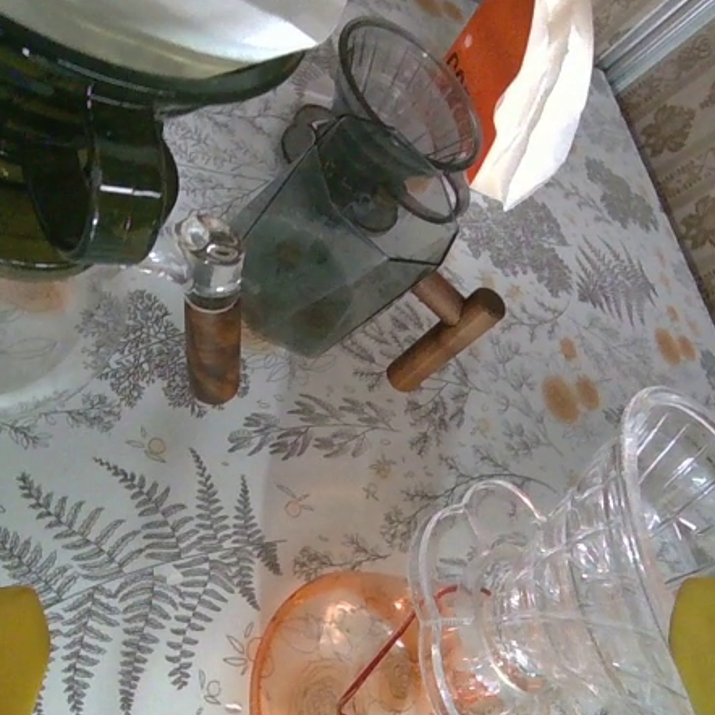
Is the wooden handle near (442, 343) sitting left or right of the fingertips?
[A] right
[B] left
A
Tell me whether the jaws would still fall short of the wooden handle near (442, 343) once pushed 600 millimeters along their axis.
[A] No
[B] Yes
A
